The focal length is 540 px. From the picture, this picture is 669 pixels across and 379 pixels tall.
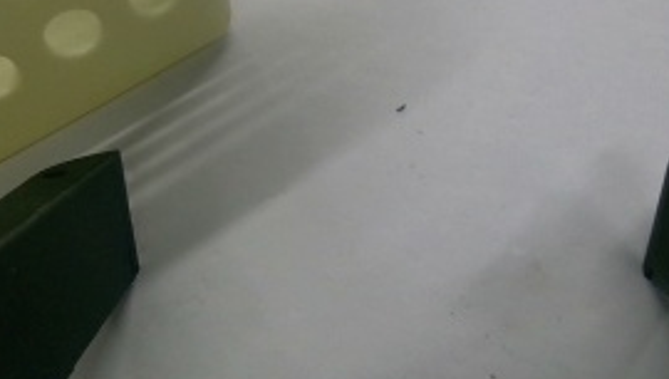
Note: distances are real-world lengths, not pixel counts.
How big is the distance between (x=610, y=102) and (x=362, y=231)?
5.9 centimetres

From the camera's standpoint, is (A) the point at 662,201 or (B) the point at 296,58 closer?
(A) the point at 662,201

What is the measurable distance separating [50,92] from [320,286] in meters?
0.061

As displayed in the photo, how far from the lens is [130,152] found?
0.354ft

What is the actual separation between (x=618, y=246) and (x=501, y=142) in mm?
29

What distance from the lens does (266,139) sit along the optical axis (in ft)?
0.354

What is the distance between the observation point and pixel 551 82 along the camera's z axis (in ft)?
0.368

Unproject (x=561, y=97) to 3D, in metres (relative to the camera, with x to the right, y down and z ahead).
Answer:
(0.047, -0.019, 0.110)

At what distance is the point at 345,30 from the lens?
0.119m

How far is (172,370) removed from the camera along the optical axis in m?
0.091

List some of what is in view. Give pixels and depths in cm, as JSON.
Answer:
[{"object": "yellow basket", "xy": [18, 13], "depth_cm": 8.6}]

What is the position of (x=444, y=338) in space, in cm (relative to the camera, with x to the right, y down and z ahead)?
(1.9, 2.5, 9.1)

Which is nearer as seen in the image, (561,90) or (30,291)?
(30,291)

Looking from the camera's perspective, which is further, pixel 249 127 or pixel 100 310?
pixel 249 127

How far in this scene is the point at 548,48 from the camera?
11.6 cm

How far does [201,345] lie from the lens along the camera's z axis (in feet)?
0.303

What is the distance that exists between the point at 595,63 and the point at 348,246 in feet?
0.222

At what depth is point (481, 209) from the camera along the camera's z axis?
0.101m
